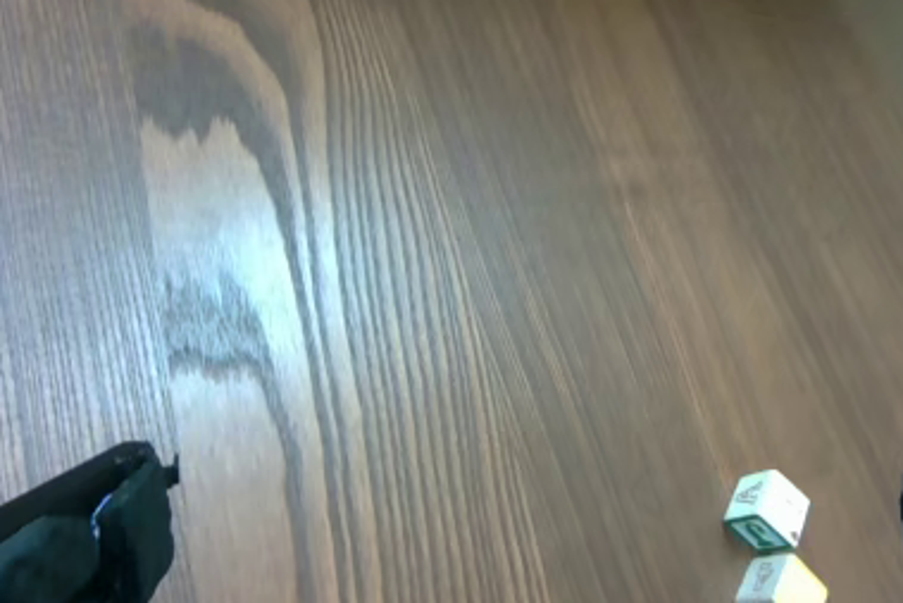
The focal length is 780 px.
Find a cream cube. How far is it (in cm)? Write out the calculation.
Pixel: (768, 508)
Endpoints: (747, 540), (790, 485)
Apparent size = √((790 - 747)² + (540 - 485)²) = 70 px
Physical size ≈ 3.8 cm
Depth = focal length · physical size / apparent size = 780 · 3.8 / 70 = 42.3 cm
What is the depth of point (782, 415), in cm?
49.3
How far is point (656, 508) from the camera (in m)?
0.42
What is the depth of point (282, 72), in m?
0.43
